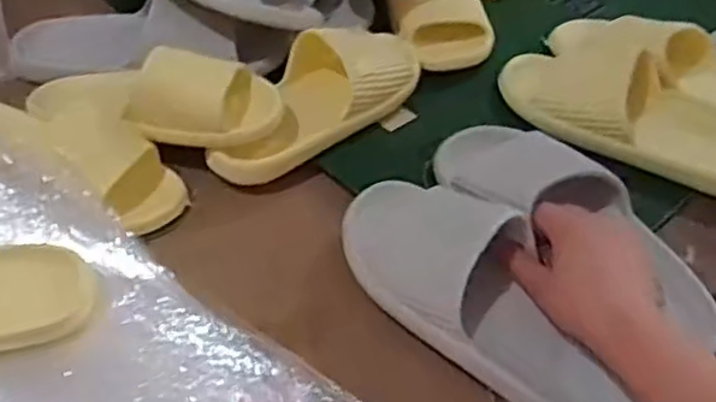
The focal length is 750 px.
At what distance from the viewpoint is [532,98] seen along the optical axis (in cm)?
76.8

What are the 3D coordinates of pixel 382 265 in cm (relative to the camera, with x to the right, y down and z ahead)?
(1.8, 4.9, 57.6)

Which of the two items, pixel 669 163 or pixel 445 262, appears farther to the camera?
pixel 669 163

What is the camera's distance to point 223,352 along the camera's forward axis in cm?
51.5

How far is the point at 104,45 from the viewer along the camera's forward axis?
74.0cm

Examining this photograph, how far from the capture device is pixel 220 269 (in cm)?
74.5

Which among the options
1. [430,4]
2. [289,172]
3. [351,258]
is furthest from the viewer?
[430,4]

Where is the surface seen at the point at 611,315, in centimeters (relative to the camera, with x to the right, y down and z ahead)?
(16.6, 7.5, 50.0)

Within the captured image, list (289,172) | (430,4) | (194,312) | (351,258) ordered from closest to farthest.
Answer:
(194,312), (351,258), (289,172), (430,4)

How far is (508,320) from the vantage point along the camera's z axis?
567 millimetres

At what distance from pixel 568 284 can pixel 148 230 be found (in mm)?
337

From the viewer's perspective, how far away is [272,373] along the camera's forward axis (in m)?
0.51

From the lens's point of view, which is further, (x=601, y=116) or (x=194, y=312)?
(x=601, y=116)

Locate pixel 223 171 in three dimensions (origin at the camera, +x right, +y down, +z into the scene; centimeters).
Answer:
(-12.1, -2.6, 67.1)

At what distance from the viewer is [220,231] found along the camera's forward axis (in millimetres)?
746

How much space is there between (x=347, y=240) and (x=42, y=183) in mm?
245

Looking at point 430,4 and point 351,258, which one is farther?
point 430,4

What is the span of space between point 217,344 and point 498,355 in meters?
0.20

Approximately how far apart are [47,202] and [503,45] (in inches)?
20.11

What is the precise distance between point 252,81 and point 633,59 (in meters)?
0.36

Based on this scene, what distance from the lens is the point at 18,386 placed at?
0.50 metres

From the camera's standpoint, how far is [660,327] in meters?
0.49

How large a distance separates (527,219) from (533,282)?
0.05 m
